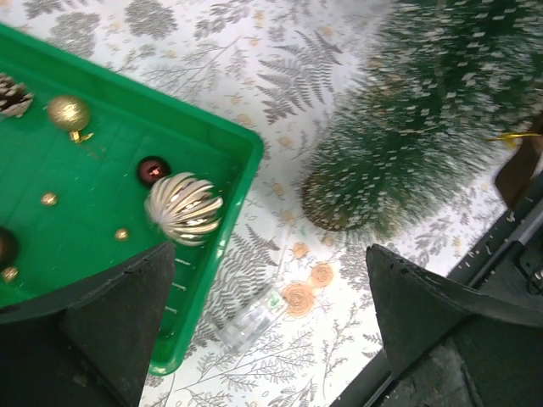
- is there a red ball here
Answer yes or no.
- Yes
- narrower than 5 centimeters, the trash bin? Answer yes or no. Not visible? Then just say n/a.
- n/a
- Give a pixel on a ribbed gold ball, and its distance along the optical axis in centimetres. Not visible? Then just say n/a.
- (x=184, y=208), 30.3 centimeters
